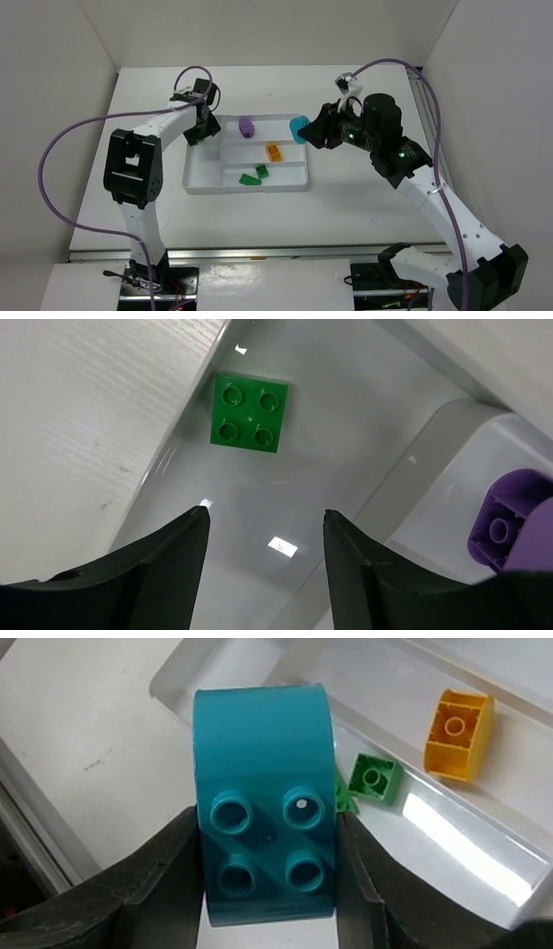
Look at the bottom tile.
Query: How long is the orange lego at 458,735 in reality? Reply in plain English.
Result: I'd guess 6.6 centimeters.
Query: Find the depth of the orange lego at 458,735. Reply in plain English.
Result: 38.1 centimeters.
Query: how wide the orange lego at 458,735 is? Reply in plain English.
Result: Somewhere near 4.3 centimeters.
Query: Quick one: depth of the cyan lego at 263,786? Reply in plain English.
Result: Maybe 12.9 centimeters.
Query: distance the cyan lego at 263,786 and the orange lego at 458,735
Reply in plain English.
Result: Just about 28.0 centimeters.
